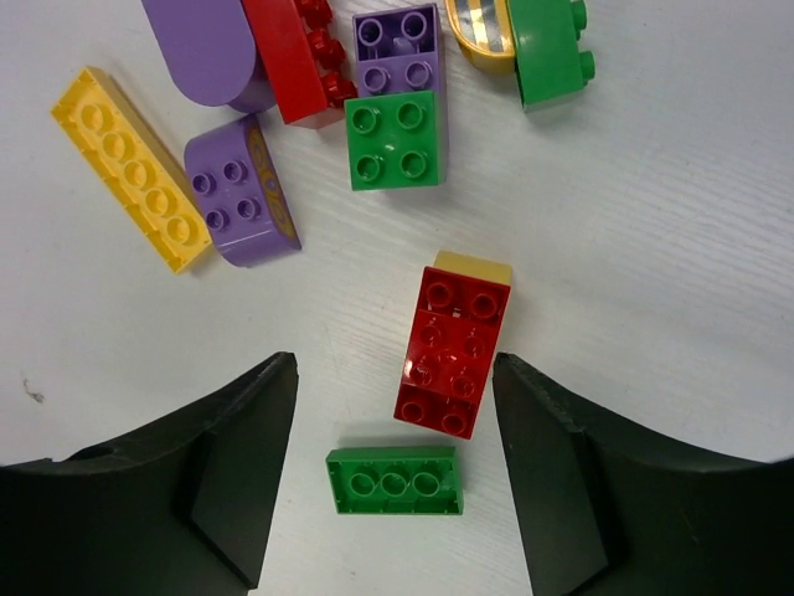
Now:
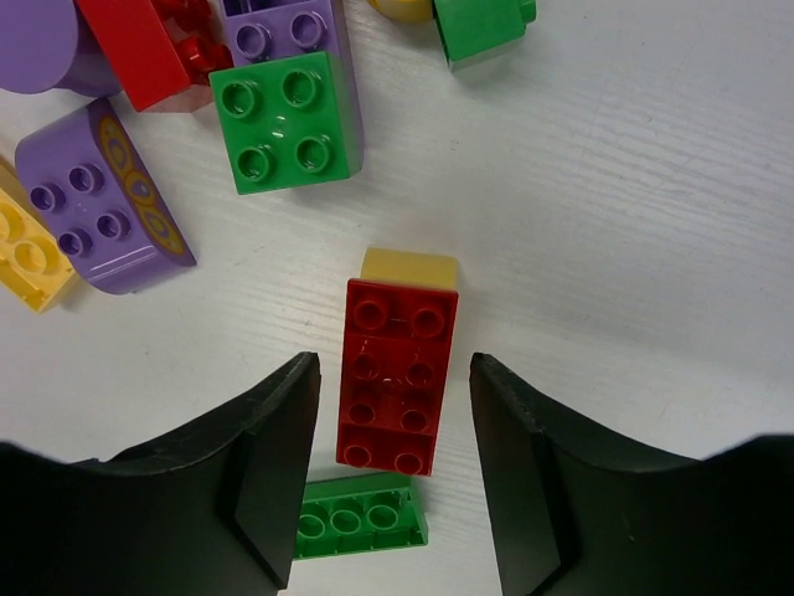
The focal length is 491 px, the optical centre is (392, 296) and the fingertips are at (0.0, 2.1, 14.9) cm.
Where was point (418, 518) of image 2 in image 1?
[457, 489]
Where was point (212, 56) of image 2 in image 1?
[344, 88]
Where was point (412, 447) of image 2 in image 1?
[458, 410]
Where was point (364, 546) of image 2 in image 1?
[406, 510]
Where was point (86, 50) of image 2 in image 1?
[254, 78]
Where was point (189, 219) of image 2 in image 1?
[301, 212]
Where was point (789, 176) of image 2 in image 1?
out of view
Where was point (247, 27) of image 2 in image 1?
[373, 70]
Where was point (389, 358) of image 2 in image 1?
[450, 332]
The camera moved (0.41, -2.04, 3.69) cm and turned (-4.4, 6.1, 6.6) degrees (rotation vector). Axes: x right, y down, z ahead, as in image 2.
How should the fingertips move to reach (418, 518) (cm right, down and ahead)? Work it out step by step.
Same point in image 1: (457, 489)
Lens distortion: small
Corrected for the turn = (457, 489) rotated by (4.4, -6.1, -6.6) degrees = (422, 440)
Shift in y = 440 - 518 = -78 px
Pixels from centre = 440 - 296 = 144 px
Depth = (focal length × move down - pixels from centre × move ahead) / shift = (491 × (-2.04) - 144 × 3.69) / (-78) = (-1001.64 - 531.36) / (-78) = -1533 / (-78) = 19.7 cm
Right of the camera = (x - centre x) × depth / focal length = (418 - 392) × 19.7 / 491 = 1.0 cm
Down from the camera = (y - centre y) × depth / focal length = (518 - 296) × 19.7 / 491 = 8.9 cm
Offset = (right, down, depth) - fingertips = (1.0, 8.9, 19.7) - (0.0, 2.1, 14.9) = (1.0, 6.8, 4.8) cm
Between the fingers? no
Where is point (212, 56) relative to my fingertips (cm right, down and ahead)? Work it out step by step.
Same point in image 1: (344, 88)
Lens distortion: small
Corrected for the turn = (344, 88) rotated by (4.4, -6.1, -6.6) degrees = (260, 48)
Shift in x = 260 - 212 = 48 px
Pixels from centre = 260 - 392 = -132 px
Depth = (focal length × move right - pixels from centre × move ahead) / shift = (491 × 0.41 - (-132) × 3.69) / 48 = (201.31 - (-487.08)) / 48 = 688.39 / 48 = 14.3 cm
Right of the camera = (x - centre x) × depth / focal length = (212 - 392) × 14.3 / 491 = -5.2 cm
Down from the camera = (y - centre y) × depth / focal length = (56 - 296) × 14.3 / 491 = -7.0 cm
Offset = (right, down, depth) - fingertips = (-5.2, -7.0, 14.3) - (0.0, 2.1, 14.9) = (-5.2, -9.1, -0.6) cm
Between the fingers? no
